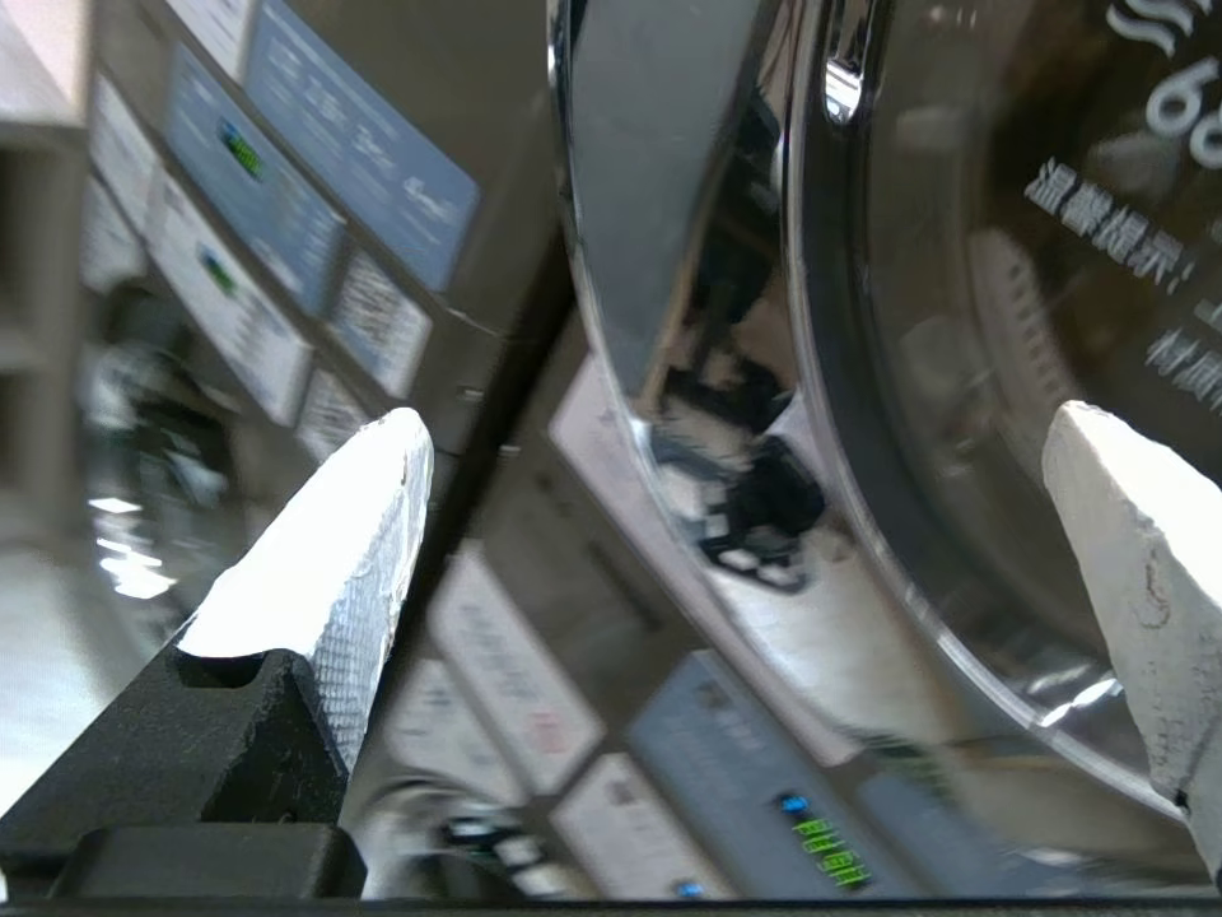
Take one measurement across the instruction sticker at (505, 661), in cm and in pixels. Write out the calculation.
Real size ~ 19.4 cm
Opposite edges: (448, 576), (576, 768)
Size in pixels = sqrt((576 - 448)**2 + (768 - 576)**2) = 231 px
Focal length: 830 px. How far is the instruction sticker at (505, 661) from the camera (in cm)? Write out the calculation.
Distance from the camera = focal length * real size / size in pixels = 830 * 19.4 / 231 = 69.7 cm
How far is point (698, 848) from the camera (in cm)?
57.6
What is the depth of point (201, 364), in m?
0.921
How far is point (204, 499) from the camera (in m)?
1.026
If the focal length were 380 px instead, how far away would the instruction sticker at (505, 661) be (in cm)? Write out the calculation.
Distance from the camera = focal length * real size / size in pixels = 380 * 19.4 / 231 = 31.9 cm
